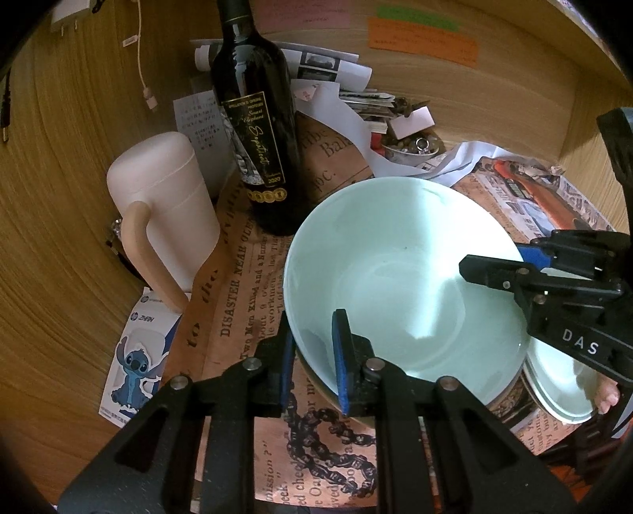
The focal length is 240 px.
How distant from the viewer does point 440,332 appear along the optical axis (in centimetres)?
14.0

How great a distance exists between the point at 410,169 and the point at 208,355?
338mm

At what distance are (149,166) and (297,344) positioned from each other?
148mm

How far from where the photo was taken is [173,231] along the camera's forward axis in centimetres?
16.5

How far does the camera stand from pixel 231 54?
0.142 meters

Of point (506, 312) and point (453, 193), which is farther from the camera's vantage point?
point (453, 193)

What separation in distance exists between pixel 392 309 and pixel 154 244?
18.2 cm

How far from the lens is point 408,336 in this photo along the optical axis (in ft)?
0.465

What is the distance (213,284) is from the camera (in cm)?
21.0

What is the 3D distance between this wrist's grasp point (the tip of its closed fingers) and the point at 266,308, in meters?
0.085

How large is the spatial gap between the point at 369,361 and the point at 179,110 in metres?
0.279

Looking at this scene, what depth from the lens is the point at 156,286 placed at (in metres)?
0.142

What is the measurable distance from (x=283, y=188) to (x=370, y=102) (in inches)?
6.38

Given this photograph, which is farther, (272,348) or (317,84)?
(317,84)

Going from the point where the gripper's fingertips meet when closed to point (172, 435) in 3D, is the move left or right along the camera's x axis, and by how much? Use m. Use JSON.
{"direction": "left", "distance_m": 0.037}

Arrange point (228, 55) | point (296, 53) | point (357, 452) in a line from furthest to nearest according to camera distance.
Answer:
point (296, 53) > point (228, 55) > point (357, 452)

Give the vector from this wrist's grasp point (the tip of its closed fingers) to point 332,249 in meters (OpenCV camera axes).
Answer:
(0.010, -0.037, 0.016)

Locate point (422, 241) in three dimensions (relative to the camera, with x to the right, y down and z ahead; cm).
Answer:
(7.7, -0.9, 16.4)

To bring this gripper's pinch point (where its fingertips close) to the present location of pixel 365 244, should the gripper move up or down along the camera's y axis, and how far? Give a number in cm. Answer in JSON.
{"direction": "up", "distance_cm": 4.1}

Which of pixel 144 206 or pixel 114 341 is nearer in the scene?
pixel 144 206

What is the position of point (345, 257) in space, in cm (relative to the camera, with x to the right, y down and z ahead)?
(1.9, 0.2, 15.7)

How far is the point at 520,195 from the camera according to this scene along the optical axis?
31.1 centimetres

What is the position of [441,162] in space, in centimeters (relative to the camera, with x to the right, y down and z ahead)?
(19.7, -14.3, 32.6)

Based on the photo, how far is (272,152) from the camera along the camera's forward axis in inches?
7.95

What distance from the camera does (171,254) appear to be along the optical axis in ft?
0.569

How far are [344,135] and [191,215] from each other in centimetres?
19.4

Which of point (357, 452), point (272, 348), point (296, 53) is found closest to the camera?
point (272, 348)
